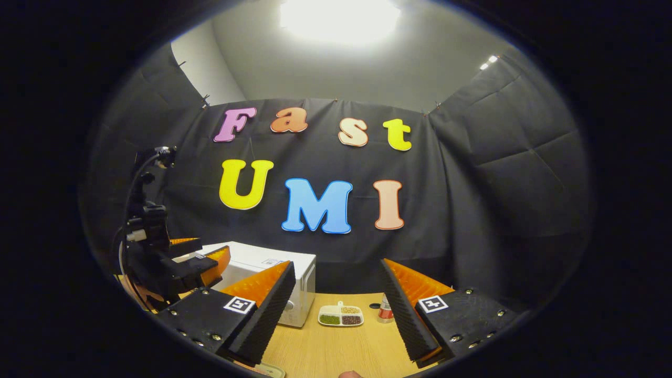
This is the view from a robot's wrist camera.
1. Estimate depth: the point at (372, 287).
roughly 72.2 cm
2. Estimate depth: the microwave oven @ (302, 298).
roughly 36.9 cm
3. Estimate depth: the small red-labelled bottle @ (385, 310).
roughly 38.5 cm
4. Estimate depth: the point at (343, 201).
roughly 84.5 cm
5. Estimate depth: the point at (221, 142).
roughly 87.8 cm
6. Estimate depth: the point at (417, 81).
roughly 161.5 cm
